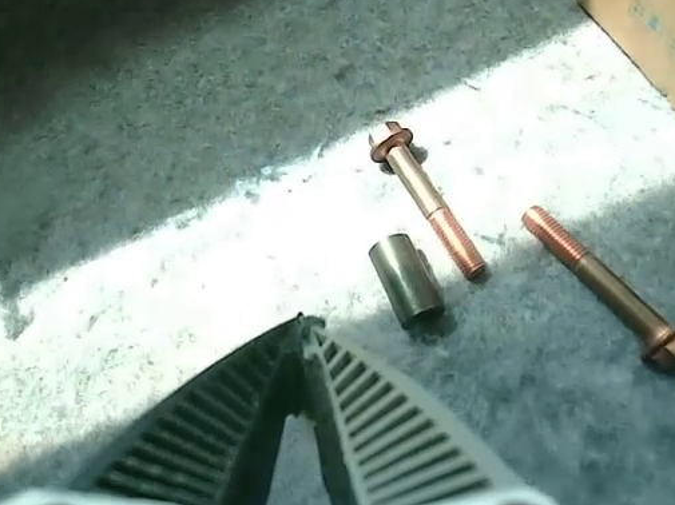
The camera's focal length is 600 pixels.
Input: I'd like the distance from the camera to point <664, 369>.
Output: About 21.3 cm from the camera.
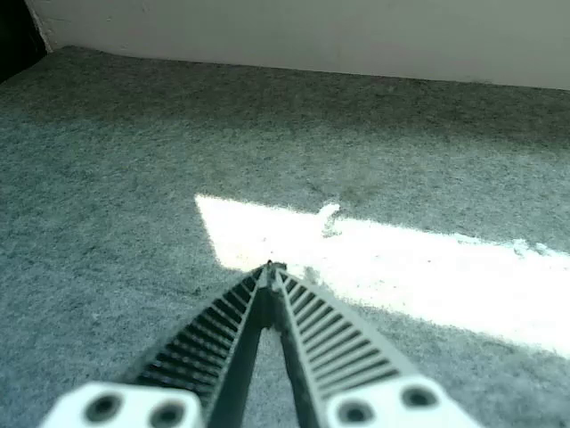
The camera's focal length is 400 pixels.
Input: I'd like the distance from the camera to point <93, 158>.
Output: About 34.6 cm from the camera.
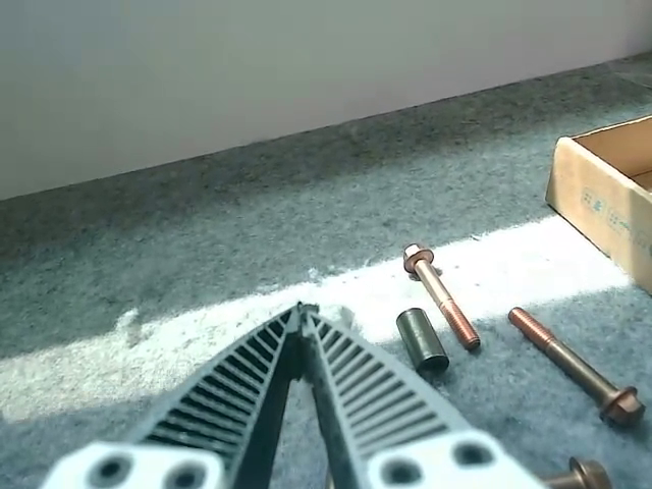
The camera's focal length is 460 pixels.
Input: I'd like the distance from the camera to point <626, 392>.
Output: About 20.1 cm from the camera.
